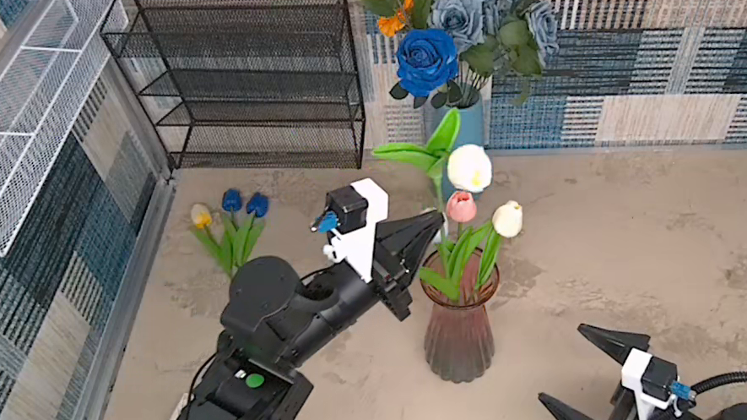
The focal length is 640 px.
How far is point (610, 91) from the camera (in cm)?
119.6
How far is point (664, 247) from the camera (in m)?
1.115
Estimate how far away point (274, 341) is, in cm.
54.4
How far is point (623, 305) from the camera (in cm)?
102.9
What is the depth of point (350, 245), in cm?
56.7
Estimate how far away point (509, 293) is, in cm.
104.1
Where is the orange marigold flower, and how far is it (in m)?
(390, 26), 0.959 m
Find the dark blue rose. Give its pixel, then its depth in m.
(428, 59), 0.717 m
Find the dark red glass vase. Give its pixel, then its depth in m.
(459, 337), 0.961 m
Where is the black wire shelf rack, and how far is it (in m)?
(238, 73), 1.131 m
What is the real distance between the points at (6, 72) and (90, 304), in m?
0.392
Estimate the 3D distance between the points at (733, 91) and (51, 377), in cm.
122.6
